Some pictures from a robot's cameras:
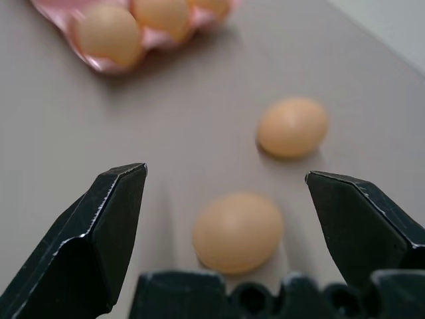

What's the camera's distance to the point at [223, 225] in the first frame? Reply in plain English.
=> It's roughly 12.4 cm from the lens.
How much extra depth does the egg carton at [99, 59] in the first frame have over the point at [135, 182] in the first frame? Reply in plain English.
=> Just about 8.4 cm.
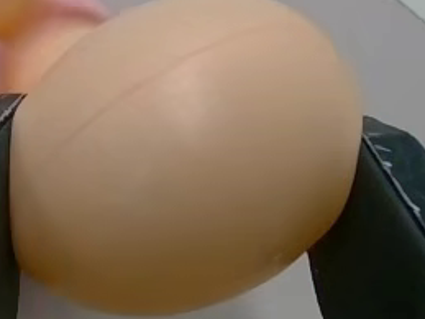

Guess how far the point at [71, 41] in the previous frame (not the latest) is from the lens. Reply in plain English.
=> It's roughly 17.1 cm from the lens.
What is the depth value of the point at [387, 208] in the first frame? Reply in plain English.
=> Roughly 6.5 cm from the viewpoint.
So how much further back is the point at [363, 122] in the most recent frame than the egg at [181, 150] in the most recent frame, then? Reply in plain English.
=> 2.0 cm behind.
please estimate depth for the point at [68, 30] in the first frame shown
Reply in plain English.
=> The camera is 17.2 cm from the point at [68, 30] in the first frame shown.
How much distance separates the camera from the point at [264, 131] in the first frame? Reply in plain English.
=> 16.8 cm, roughly.
